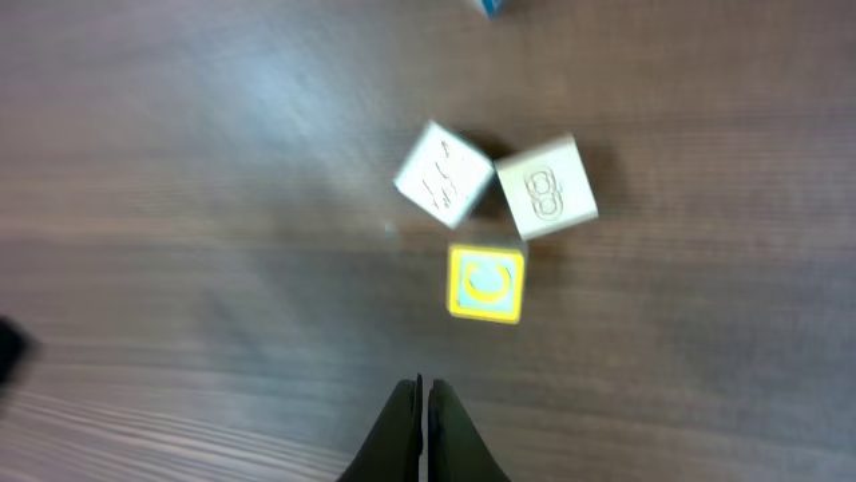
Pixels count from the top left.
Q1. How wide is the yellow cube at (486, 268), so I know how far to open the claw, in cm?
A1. 3.0 cm

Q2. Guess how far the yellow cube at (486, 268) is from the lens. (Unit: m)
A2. 0.175 m

